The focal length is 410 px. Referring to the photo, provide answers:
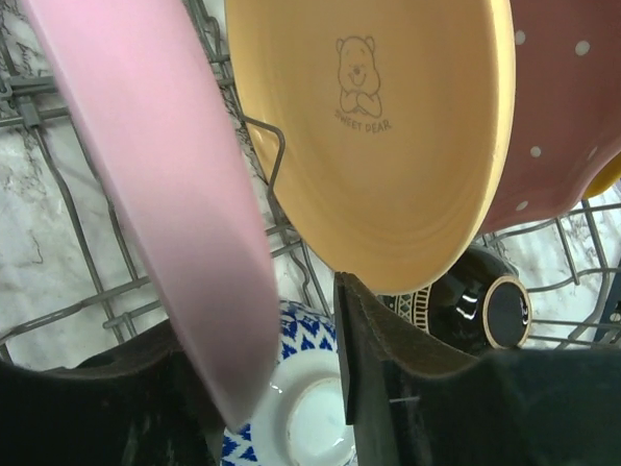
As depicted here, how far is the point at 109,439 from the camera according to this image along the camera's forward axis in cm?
5.7

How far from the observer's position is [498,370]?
35 mm

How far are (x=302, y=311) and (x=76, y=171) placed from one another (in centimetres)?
15.1

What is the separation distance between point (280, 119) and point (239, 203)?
0.176 metres

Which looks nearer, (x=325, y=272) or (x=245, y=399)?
(x=245, y=399)

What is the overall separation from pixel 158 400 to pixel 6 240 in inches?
7.50

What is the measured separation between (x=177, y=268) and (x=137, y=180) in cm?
1.6

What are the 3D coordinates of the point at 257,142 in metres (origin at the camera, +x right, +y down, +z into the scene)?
(-0.034, -0.058, 0.262)

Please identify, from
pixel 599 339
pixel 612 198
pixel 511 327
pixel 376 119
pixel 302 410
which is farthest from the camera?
pixel 612 198

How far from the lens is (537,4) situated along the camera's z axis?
0.186m

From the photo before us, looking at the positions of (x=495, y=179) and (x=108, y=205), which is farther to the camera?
(x=108, y=205)

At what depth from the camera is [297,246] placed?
284 millimetres

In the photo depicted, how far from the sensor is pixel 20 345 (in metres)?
0.206

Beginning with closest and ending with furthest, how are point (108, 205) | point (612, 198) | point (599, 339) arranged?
1. point (108, 205)
2. point (599, 339)
3. point (612, 198)

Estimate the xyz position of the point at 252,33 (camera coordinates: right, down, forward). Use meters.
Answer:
(-0.034, -0.116, 0.236)

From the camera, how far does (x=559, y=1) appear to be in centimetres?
17.8

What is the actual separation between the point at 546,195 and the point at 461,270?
87mm

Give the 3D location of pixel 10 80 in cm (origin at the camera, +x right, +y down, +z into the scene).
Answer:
(-15.9, -8.0, 21.1)

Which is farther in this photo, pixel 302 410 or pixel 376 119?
pixel 302 410

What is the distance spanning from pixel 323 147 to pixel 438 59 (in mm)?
106

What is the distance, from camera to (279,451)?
0.657ft

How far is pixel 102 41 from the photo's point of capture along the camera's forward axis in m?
0.065

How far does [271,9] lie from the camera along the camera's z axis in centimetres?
21.8
